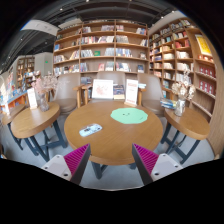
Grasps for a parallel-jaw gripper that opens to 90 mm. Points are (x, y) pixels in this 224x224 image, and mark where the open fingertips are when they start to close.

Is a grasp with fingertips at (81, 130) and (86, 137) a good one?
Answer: Yes

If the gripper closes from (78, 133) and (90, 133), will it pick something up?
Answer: No

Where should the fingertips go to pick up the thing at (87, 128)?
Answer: [[83, 128], [91, 137]]

